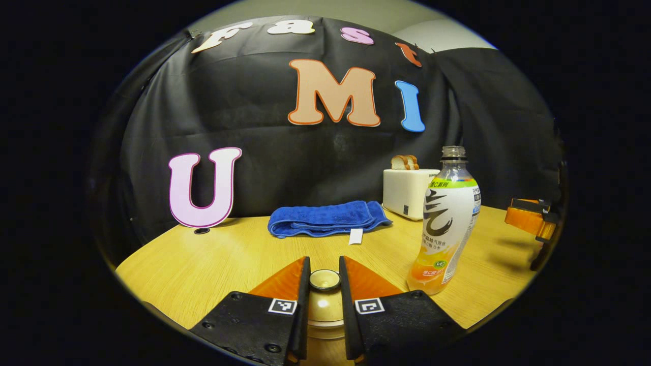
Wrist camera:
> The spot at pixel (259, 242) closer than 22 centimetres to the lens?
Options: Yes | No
No
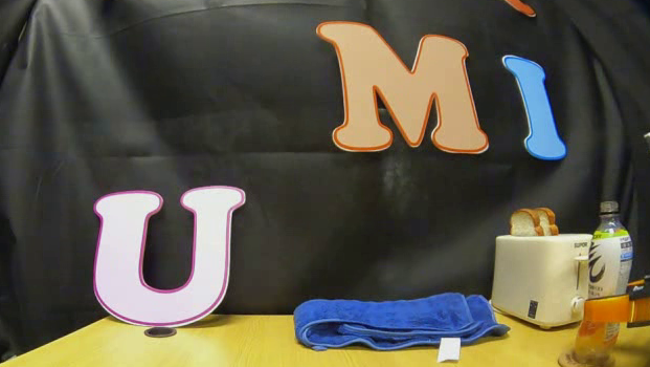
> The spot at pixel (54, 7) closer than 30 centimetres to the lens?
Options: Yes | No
No
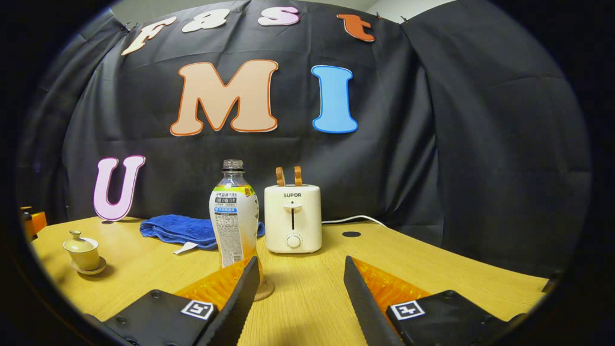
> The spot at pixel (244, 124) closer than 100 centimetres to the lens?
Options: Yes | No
Yes
